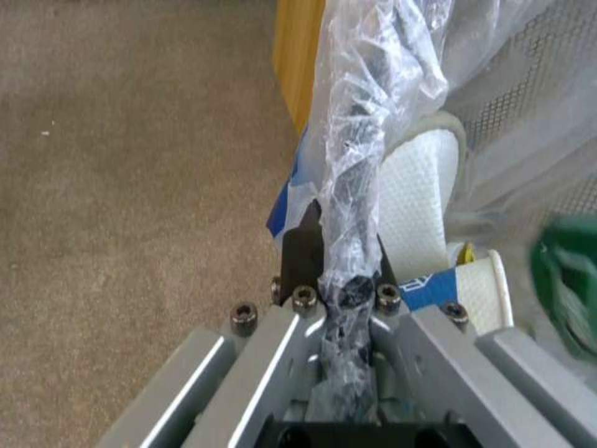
[request] In terms of distance from the camera, does the surface at (x=223, y=401) exceed the white slipper at (x=413, y=199)? Answer yes or no.
[reply] no
[request] Give me the direct distance from the white slipper at (x=413, y=199) to the surface at (x=138, y=351).
[reply] 396 millimeters
[request] What is the Euclidean distance between the surface at (x=111, y=155) and the surface at (x=518, y=147)?
[reply] 606 millimeters
